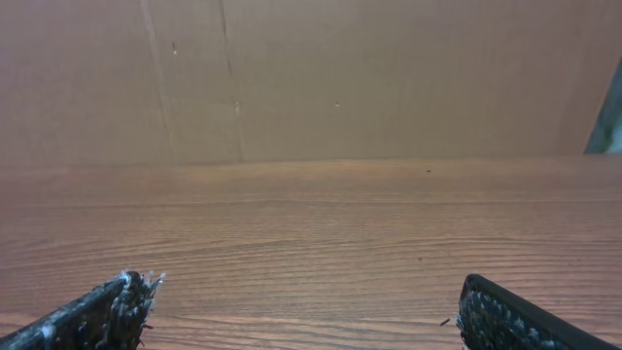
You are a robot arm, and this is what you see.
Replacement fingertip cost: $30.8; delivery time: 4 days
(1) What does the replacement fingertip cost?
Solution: $30.8
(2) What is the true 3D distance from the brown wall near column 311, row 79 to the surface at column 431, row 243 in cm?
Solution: About 35.0cm apart.
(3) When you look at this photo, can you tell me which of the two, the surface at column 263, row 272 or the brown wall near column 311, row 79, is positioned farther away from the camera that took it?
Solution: The more distant is the brown wall near column 311, row 79.
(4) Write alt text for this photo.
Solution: Two dark gripper fingers over an empty wood-grain surface with a tan panel behind.
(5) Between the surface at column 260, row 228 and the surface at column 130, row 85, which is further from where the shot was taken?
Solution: The surface at column 130, row 85, I'd say.
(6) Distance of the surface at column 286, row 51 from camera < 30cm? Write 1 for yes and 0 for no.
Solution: 0
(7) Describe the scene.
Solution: A brown wood-grain surface fills the lower part of the view, with a plain tan panel standing behind it. Two dark, frayed-looking gripper fingers reach in from the bottom corners. Nothing is held between them, and a small bluish-green area shows at the right edge.
